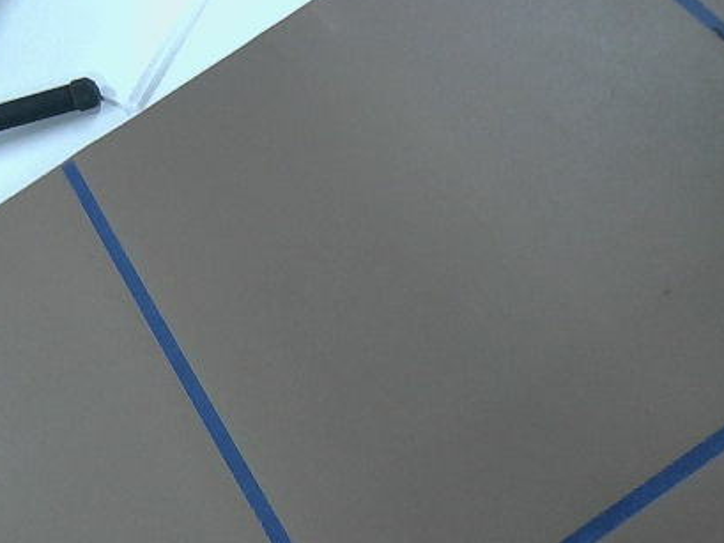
larger camera distance the spot at pixel <30, 66> or the spot at pixel <160, 244> - the spot at pixel <30, 66>
direct distance the spot at pixel <569, 471>–the spot at pixel <347, 384> - 13.2cm
camera depth of the spot at pixel <562, 329> - 47.8cm
